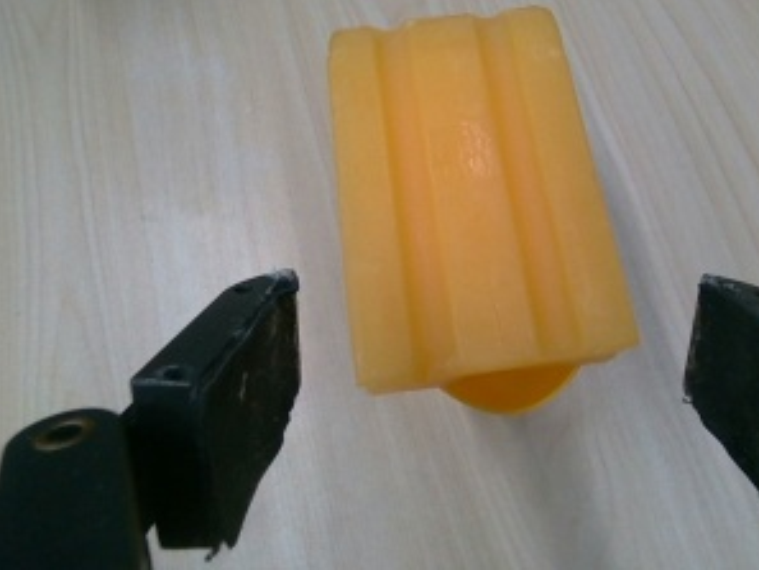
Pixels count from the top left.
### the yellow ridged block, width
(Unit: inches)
Roughly 2.7 inches.

